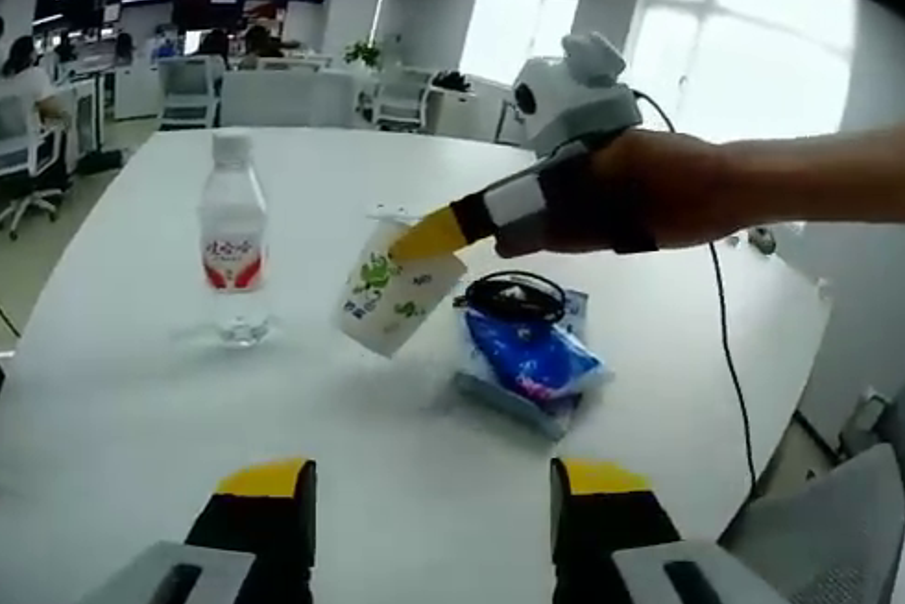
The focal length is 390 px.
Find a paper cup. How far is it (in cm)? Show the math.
Position in the image: (388, 300)
Edges: (355, 264), (429, 314)
Apparent size = sqrt((429 - 355)^2 + (314 - 264)^2) = 89 px
Real size ≈ 5.8 cm
Depth = focal length * real size / apparent size = 390 * 5.8 / 89 = 25.4 cm
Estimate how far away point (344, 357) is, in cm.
31.9
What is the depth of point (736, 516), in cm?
23.0
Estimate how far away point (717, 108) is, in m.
1.86
